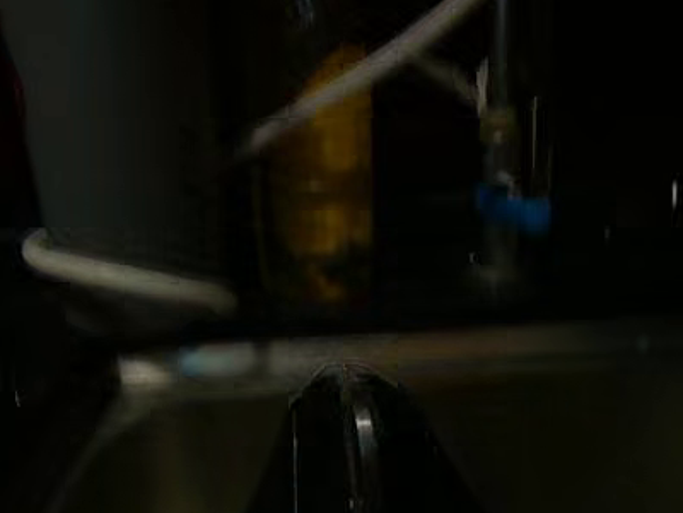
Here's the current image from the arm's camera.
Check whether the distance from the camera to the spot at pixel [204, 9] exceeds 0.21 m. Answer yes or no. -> yes
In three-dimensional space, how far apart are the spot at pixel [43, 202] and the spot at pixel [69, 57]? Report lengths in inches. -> 3.6
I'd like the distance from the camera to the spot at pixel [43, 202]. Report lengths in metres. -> 0.409
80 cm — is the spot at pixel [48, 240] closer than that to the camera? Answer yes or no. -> yes
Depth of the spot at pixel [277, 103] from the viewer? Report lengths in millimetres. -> 447
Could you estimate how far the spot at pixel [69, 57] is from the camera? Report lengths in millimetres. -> 368
